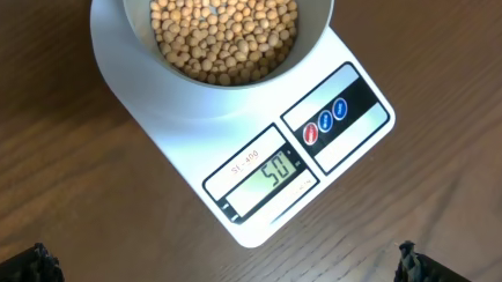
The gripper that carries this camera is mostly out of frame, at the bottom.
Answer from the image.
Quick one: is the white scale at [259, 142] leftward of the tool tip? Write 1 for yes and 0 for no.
0
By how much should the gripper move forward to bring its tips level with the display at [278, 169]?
The forward distance from the fingertips along the gripper's axis to the display at [278, 169] is 6.3 in.
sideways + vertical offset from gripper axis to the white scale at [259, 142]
Aligning the claw with the white scale at [259, 142] in the gripper's frame takes 0.8 in right and 1.8 in down.
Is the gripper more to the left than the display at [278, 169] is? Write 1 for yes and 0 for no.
1
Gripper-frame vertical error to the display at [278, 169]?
The gripper's vertical error to the display at [278, 169], expressed in its own frame, is 2.5 in down.
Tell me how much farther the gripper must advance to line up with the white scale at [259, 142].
In the pointing direction, the distance still to close between the jaws and the white scale at [259, 142] is 6.6 in.
